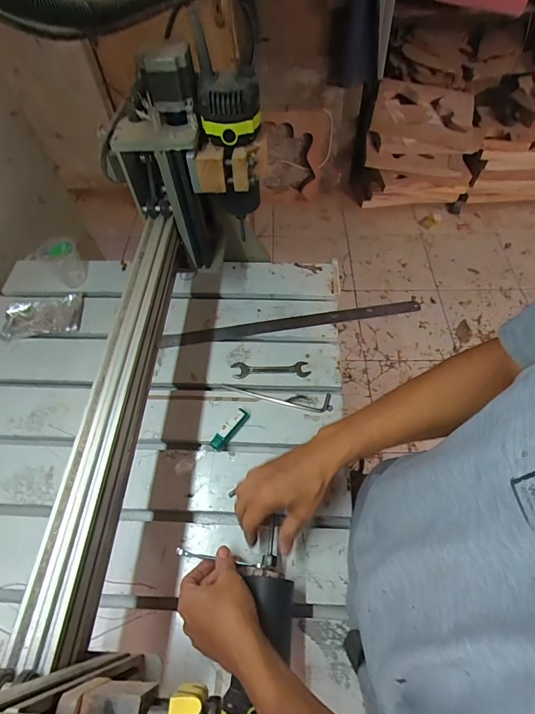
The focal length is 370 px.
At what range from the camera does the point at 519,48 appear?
1.621 m

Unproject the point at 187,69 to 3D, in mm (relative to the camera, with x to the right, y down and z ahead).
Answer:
(-90, -324, 416)

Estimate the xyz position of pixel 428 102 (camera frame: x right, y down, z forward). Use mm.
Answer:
(760, -1200, 1735)

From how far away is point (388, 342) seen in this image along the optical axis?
61.78 inches

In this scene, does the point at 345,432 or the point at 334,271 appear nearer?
the point at 345,432

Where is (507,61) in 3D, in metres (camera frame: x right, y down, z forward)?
(1.114, -1.372, 1.707)

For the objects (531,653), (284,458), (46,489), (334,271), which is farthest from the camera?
(334,271)

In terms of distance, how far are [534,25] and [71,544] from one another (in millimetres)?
2341

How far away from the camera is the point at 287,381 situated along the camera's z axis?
0.636 meters

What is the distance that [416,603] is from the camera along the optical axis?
0.943 ft

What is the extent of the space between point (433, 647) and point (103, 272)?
80.1 cm

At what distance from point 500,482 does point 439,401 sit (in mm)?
196

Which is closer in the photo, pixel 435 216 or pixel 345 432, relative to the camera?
pixel 345 432

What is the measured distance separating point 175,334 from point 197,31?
439mm

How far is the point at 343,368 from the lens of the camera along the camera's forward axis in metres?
1.529

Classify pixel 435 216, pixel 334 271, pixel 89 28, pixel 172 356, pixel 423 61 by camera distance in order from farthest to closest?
pixel 435 216
pixel 423 61
pixel 334 271
pixel 172 356
pixel 89 28

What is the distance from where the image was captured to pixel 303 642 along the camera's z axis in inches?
17.58

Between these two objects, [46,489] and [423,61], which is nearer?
[46,489]

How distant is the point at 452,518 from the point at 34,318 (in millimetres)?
751

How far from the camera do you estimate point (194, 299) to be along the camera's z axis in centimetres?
73.3

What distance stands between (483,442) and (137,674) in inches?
14.43

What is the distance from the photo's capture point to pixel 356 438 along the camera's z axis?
1.404ft

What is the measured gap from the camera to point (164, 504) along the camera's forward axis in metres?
0.540
